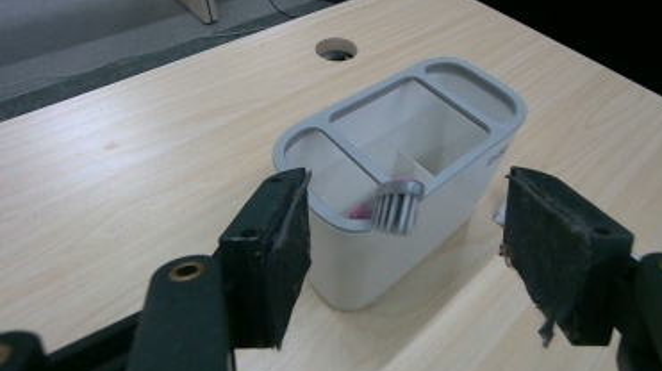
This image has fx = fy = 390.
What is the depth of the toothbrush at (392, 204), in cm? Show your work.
True size ≈ 2.4 cm
Opposite edges: (383, 230), (402, 178)
Apparent size = √((402 - 383)² + (230 - 178)²) = 55 px
Distance = focal length · true size / apparent size = 390 · 2.4 / 55 = 17.0 cm
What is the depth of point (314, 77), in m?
0.417
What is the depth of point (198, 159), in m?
0.329
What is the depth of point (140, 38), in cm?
152.1
